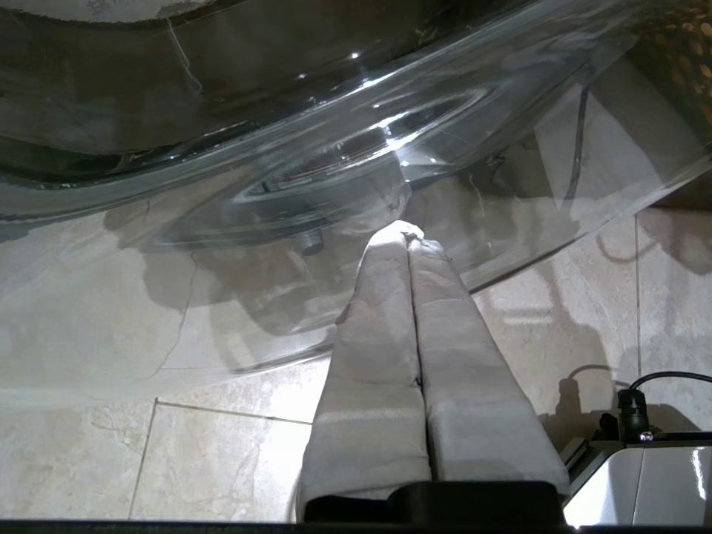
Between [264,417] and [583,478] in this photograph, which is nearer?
[583,478]

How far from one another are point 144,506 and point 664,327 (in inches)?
32.14

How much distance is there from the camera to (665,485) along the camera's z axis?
43.8cm

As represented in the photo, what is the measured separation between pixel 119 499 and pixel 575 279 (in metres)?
0.753

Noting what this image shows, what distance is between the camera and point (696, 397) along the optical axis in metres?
0.714

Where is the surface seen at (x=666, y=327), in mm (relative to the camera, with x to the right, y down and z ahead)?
(482, 94, 742)

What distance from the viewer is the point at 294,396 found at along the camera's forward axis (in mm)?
718

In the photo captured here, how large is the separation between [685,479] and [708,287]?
0.432 meters

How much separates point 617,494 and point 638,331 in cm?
38.0

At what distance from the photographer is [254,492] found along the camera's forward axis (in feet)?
2.215

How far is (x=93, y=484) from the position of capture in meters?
0.676

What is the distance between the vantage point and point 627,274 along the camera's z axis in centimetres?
76.4

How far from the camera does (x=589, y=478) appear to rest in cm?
44.4

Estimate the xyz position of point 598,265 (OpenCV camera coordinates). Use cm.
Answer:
(38.7, -0.2, 76.9)

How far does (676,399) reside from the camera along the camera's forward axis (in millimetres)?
716

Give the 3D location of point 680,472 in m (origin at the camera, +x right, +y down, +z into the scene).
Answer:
(0.301, 0.191, 0.439)

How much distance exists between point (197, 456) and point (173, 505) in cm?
7.0

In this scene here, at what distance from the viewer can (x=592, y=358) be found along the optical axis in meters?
0.742

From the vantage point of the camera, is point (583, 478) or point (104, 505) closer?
point (583, 478)

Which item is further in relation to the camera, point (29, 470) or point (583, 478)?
point (29, 470)

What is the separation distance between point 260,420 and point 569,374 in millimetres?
474
